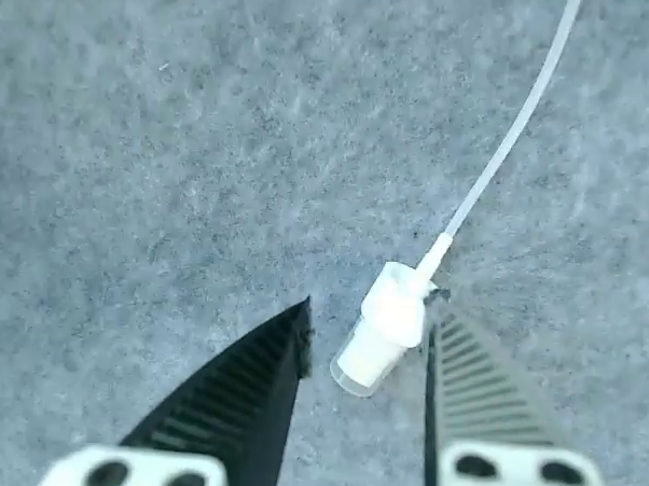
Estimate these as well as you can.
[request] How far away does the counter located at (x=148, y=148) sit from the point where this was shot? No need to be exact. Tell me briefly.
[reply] I'd estimate 151 mm.
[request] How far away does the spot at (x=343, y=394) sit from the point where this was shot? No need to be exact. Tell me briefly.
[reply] I'd estimate 181 mm.
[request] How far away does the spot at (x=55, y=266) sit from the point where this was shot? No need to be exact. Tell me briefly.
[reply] I'd estimate 171 mm.
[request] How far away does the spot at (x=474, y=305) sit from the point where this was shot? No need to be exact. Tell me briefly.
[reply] I'd estimate 161 mm.
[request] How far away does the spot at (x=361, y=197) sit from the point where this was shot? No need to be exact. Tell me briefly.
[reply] I'd estimate 150 mm.
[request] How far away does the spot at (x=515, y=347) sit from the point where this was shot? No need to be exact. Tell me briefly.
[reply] I'd estimate 166 mm.
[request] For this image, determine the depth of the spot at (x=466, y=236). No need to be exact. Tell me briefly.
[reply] Approximately 152 mm.
